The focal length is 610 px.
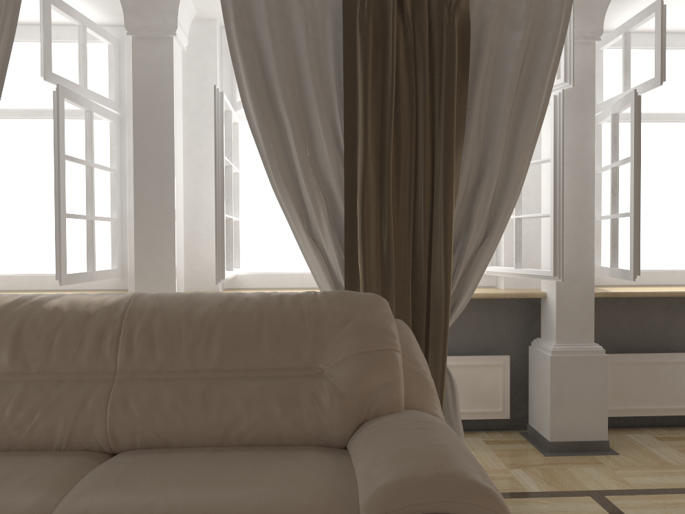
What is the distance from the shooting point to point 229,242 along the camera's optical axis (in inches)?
124

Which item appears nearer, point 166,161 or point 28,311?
point 28,311

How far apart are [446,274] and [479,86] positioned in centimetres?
85

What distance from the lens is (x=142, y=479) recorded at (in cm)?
153

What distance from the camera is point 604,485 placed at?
2.68 meters

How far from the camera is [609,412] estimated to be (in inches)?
134

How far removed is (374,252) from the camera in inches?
102

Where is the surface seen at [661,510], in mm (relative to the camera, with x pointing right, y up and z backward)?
(1264, -1006, -2427)

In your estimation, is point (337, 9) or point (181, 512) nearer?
point (181, 512)

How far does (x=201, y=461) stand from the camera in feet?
5.44

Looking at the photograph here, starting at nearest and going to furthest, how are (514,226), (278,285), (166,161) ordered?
(166,161) → (514,226) → (278,285)

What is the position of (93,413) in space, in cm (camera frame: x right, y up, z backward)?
(-74, -46, -180)

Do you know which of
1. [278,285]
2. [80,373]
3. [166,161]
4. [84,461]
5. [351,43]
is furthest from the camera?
[278,285]

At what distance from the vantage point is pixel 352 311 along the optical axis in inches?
79.5

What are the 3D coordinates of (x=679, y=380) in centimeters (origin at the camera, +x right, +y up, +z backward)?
(189, -69, -343)

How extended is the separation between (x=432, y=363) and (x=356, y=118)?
3.63 feet

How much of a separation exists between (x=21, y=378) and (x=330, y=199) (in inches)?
55.9

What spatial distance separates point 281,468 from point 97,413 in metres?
0.60

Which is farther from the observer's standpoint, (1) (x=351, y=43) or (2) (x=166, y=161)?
(2) (x=166, y=161)

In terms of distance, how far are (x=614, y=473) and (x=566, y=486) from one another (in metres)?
0.31

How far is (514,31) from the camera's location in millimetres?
2707

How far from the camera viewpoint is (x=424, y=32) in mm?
2626

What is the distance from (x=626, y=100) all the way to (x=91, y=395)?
8.97ft
